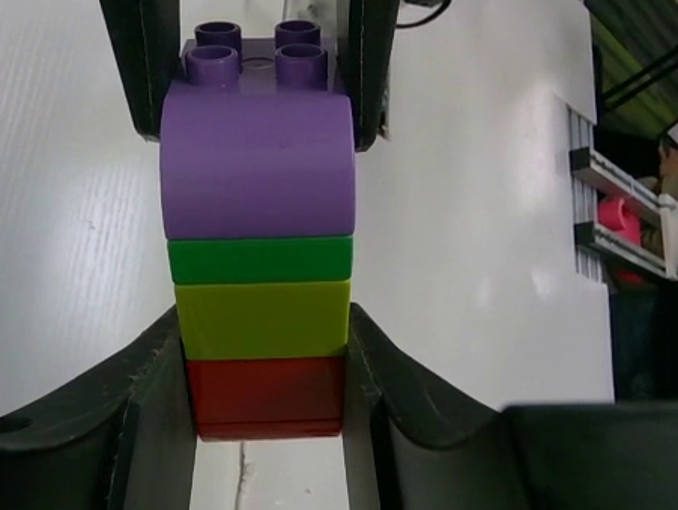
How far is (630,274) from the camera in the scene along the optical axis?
96.4cm

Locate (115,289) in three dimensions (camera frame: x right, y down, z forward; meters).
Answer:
(-0.133, 0.021, 0.342)

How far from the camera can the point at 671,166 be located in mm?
2108

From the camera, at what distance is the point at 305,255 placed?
10.3 centimetres

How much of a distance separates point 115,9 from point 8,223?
0.852 ft

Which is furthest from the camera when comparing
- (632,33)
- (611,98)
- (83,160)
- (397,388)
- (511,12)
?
(632,33)

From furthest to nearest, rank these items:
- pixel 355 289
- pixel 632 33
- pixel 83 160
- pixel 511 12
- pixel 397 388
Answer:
pixel 632 33 → pixel 511 12 → pixel 355 289 → pixel 83 160 → pixel 397 388

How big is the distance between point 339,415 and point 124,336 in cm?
24.8

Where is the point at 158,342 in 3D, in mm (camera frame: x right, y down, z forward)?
(-35, 17, 112)

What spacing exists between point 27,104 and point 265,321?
0.281m

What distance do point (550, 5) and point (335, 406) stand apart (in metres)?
0.895

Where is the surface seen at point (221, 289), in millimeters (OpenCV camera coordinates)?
(-21, 6, 106)

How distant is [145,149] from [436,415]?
0.333 m

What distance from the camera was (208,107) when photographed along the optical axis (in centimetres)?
9.7

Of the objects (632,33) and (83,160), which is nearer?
(83,160)

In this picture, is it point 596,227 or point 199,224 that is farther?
point 596,227

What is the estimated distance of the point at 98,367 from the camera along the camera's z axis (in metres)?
0.098

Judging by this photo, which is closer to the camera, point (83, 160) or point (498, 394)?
point (83, 160)

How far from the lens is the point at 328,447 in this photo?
438mm

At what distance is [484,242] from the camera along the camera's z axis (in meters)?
0.636

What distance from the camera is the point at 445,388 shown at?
0.091m

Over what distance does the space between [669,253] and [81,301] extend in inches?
37.04

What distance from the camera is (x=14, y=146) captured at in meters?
0.311
